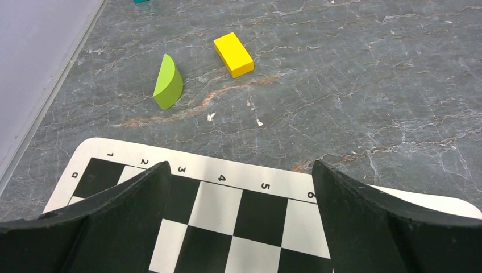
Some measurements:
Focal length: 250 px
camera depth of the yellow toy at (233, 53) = 25.4 cm
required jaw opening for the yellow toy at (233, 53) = 2.6 cm
